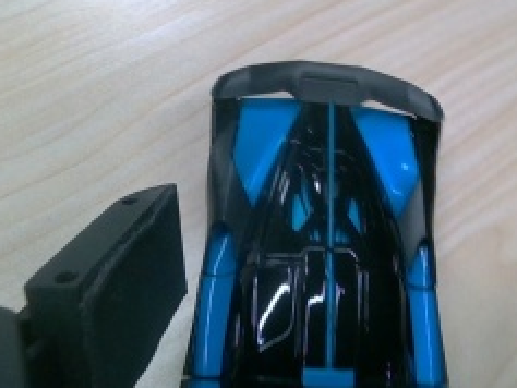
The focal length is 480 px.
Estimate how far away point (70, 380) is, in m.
0.064
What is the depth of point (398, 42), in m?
0.199
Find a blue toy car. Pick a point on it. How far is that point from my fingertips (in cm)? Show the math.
Where the fingertips would meet: at (354, 212), depth ≈ 11.4 cm
Blue toy car: at (315, 360), depth ≈ 11.2 cm
Ahead = object depth − fingertip depth = 11.2 − 11.4 = -0.2 cm
Right of the fingertips ≈ -0.9 cm
Down from the fingertips ≈ 3.5 cm
Straight-line distance = √(ahead² + right² + down²) = √((-0.2)² + (-0.9)² + 3.5²) = 3.6 cm
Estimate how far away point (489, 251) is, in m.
0.161
